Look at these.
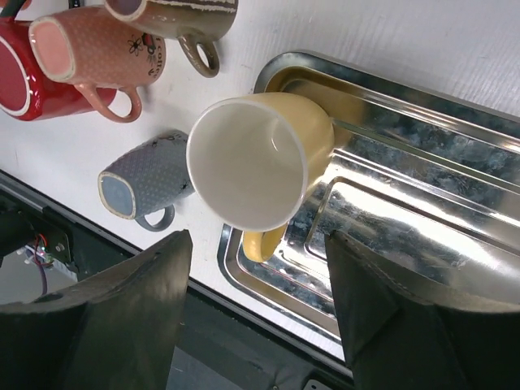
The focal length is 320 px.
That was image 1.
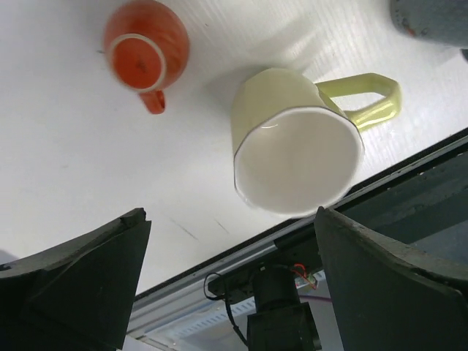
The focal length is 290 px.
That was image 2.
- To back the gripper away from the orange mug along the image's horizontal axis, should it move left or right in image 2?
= right
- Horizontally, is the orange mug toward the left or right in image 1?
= left
